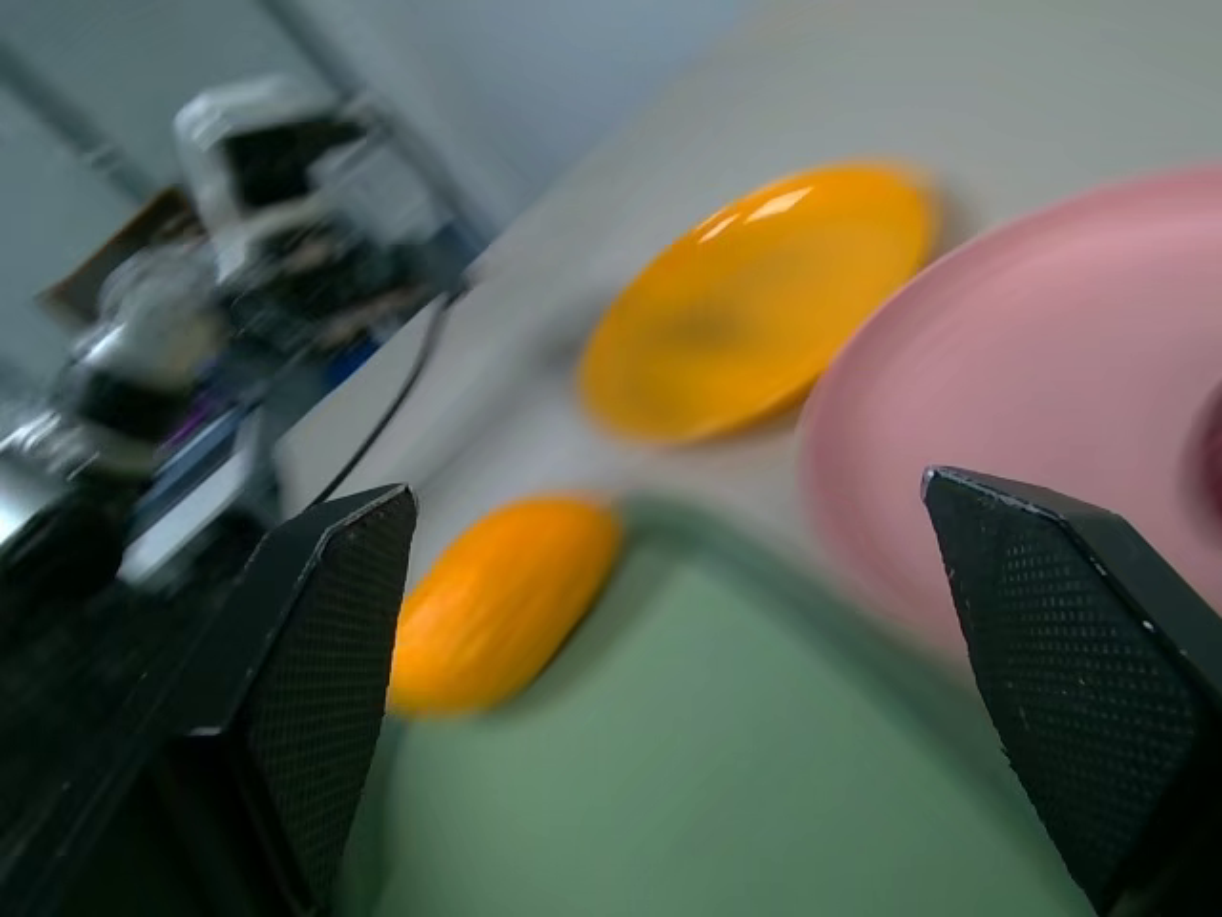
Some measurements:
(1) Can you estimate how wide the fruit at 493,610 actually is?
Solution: 58 millimeters
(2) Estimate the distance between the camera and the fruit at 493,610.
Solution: 277 millimeters
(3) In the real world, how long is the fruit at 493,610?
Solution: 104 millimeters
